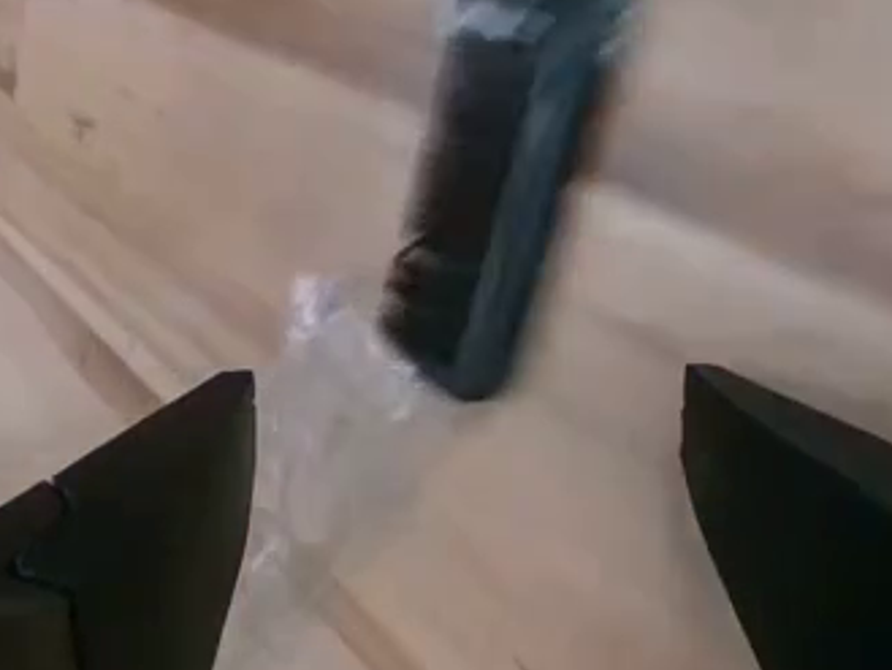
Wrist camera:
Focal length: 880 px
Input: For the tube located at [505, 112], give the up-or-down offset from the gripper's boresight in the wrist image. Roughly is fine.
Output: up 28 millimeters
Input: Would the tube located at [505, 112] remain out ahead of the end effector after it moves 20 millimeters forward?
Output: yes
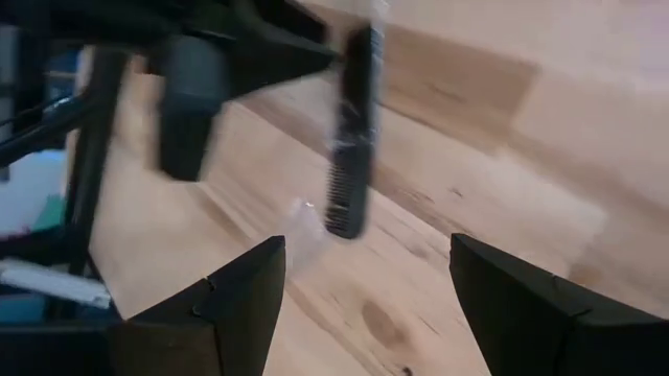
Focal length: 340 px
Input: Would the comb located at [347, 157] remain out ahead of the end effector after it moves 73 millimeters forward?
Output: yes
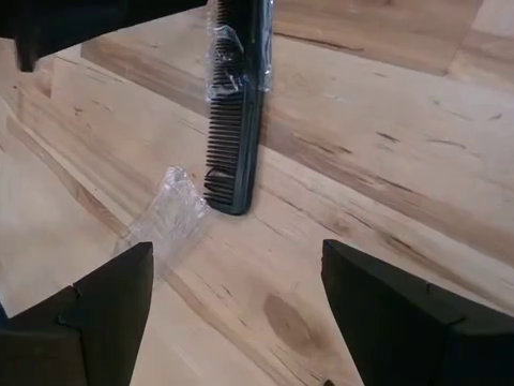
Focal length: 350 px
Input: Would the slim black comb located at [235, 107] remain out ahead of the end effector after it moves 30 millimeters forward?
Output: yes
